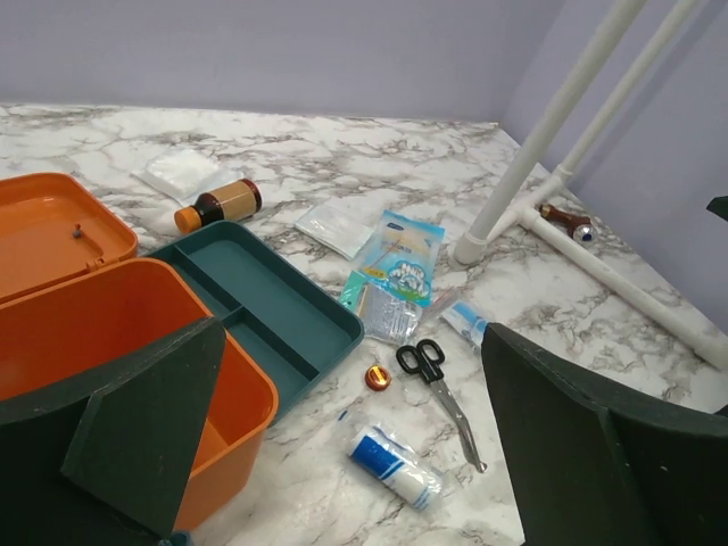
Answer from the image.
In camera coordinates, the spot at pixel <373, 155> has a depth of 770 millimeters.
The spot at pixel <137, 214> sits 514 millimeters from the camera.
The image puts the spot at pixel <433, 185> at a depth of 761 millimeters.
